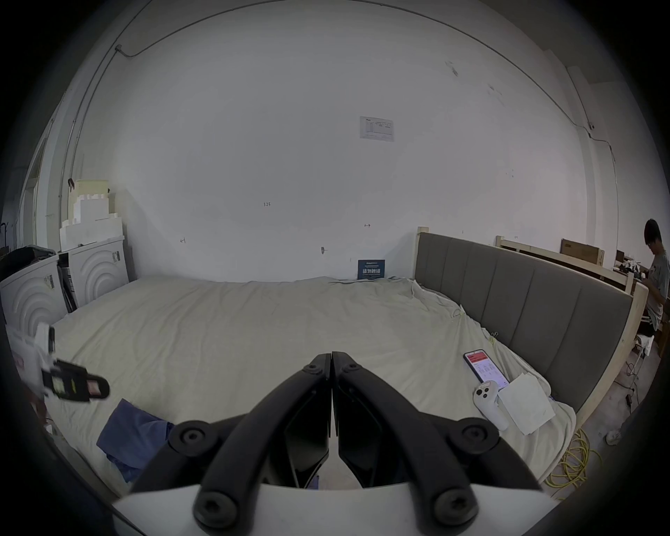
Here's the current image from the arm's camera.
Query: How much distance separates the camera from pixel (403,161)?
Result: Looks like 1.092 metres.
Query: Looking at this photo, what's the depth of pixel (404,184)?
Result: I'd say 1.131 metres.
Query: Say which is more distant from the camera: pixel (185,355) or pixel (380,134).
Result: Pixel (380,134), by depth.
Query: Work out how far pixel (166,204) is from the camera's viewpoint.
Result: That's 1.017 metres.
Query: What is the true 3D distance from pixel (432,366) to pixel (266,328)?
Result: Around 0.529 metres.
